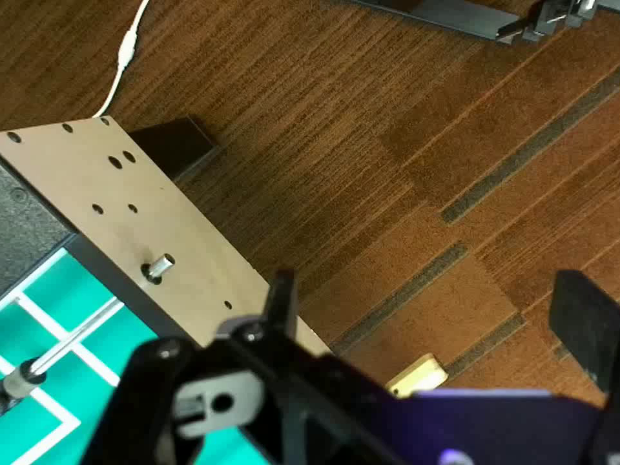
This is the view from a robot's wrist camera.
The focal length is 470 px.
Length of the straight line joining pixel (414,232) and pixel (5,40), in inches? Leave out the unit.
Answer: 45.2
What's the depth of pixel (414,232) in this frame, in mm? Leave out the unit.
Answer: 1323
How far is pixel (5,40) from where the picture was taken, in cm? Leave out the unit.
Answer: 120.7
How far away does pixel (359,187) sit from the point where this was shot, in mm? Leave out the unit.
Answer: 1295
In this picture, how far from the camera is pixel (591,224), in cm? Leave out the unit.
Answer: 130.3
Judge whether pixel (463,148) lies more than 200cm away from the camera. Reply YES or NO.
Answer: NO
